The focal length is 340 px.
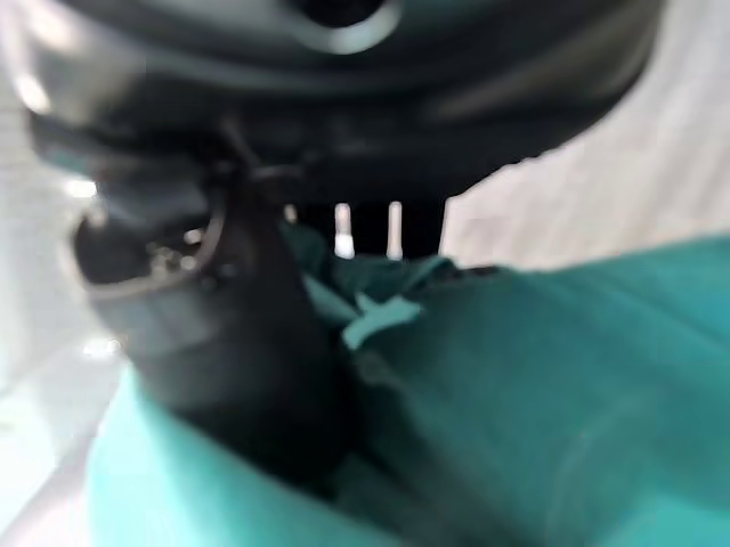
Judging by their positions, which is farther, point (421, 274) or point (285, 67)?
point (421, 274)

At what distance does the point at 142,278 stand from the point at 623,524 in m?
0.09

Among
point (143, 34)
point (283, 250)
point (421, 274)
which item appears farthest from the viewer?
point (421, 274)

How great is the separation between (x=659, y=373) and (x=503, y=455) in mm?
48

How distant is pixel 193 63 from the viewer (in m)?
0.05

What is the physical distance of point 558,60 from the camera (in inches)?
2.05

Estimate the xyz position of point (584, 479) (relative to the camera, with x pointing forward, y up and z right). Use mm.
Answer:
(65, -37, 42)

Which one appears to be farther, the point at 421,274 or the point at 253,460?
the point at 421,274

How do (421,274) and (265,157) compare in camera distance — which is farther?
(421,274)

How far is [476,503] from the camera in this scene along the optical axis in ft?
0.20

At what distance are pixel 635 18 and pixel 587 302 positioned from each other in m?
0.06

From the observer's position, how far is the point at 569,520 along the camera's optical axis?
2.43 inches

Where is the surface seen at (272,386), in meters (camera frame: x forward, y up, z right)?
(0.064, -0.019, -0.017)

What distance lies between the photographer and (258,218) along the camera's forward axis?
0.198 feet

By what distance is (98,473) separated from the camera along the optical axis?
2.79 inches

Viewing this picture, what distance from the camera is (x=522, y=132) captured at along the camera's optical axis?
0.06 meters

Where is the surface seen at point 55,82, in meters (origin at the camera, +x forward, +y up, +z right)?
(0.049, 0.029, -0.044)

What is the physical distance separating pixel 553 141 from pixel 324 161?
0.04 metres

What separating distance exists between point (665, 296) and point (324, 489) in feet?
0.34

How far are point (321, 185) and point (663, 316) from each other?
96 millimetres

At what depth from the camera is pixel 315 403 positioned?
69mm

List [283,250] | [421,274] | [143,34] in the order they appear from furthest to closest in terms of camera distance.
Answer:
[421,274] → [283,250] → [143,34]

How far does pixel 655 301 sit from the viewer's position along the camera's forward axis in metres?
0.10
